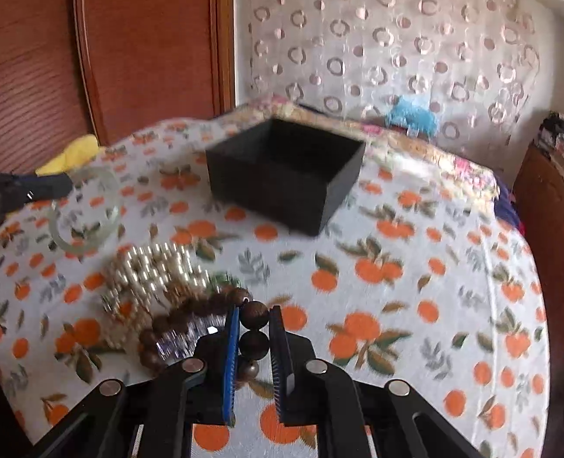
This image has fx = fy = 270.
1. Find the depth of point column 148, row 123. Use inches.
Maybe 37.5 in.
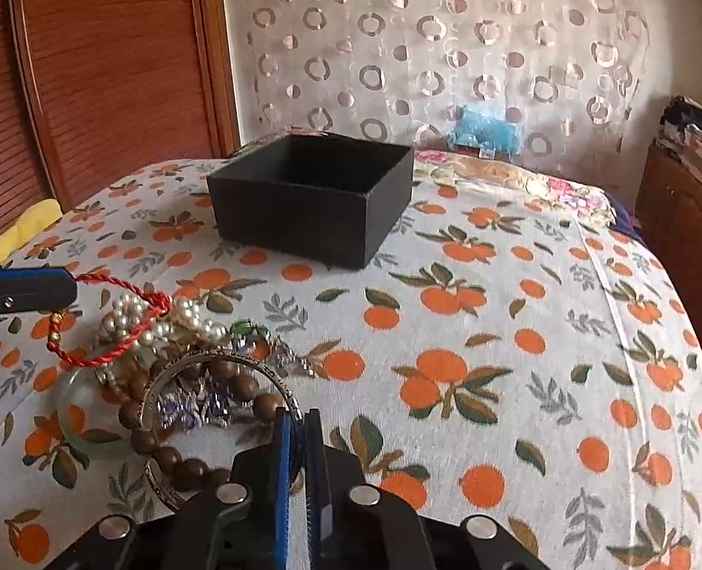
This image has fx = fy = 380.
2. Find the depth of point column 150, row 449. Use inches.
Maybe 4.9 in.
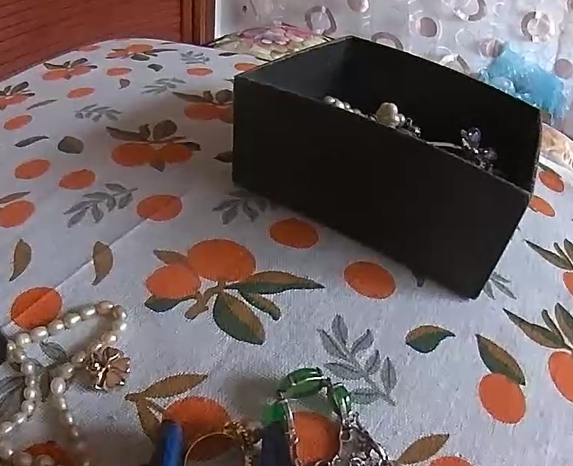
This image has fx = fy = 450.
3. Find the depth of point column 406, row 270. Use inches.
Maybe 7.5 in.
